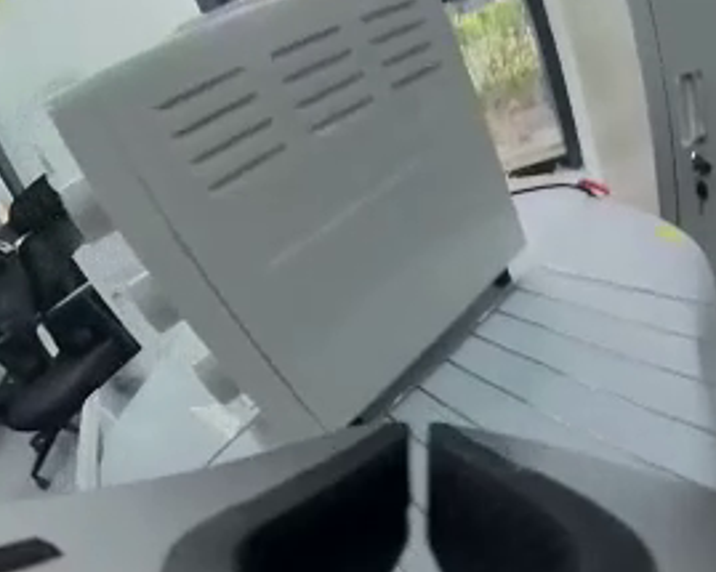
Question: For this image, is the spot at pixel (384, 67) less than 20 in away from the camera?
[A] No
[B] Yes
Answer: B

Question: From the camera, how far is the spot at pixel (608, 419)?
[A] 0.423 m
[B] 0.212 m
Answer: B

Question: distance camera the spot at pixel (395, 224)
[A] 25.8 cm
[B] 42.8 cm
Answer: A

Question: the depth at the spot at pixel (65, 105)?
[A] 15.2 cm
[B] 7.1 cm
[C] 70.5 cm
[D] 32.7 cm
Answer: A

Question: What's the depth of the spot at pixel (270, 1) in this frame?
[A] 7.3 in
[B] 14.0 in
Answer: A

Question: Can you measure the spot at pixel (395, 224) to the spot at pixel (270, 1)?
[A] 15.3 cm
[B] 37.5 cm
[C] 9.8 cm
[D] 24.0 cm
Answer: A

